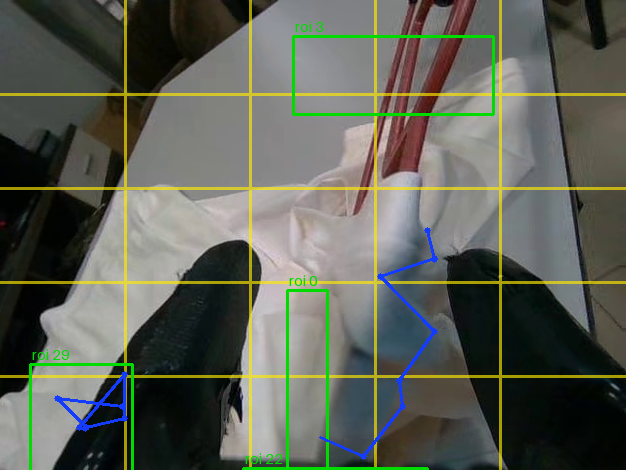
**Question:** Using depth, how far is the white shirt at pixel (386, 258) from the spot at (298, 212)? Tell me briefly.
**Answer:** Looks like 19.9cm.

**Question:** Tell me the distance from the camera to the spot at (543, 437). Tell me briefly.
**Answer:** 6.4cm or so.

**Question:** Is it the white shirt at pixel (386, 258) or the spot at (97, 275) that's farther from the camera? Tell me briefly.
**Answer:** The spot at (97, 275) is the farther one.

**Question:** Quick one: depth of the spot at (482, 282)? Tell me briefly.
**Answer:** It's 8.2cm away.

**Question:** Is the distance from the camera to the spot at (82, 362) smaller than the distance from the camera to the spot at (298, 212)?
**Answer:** no

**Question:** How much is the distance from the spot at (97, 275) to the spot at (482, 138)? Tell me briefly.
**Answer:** It comes to 55.5cm.

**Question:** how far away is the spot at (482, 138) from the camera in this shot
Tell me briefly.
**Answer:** Estimated at 26.5cm.

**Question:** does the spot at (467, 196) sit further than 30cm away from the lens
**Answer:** no

